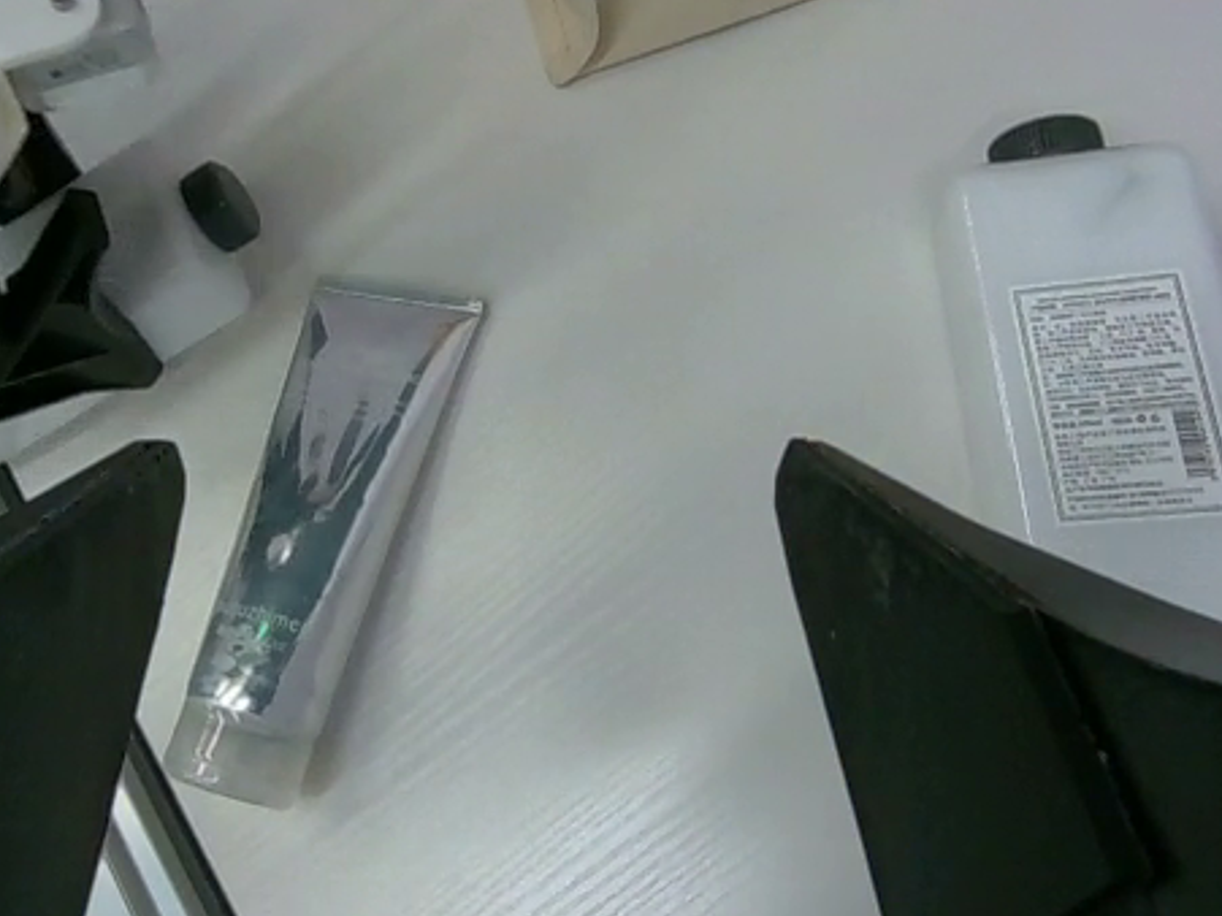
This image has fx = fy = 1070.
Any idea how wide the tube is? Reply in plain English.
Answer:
It's about 2.2 in across.
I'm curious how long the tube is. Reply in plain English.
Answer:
Somewhere around 7.7 in.
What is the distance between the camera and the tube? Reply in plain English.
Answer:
15.2 in, roughly.
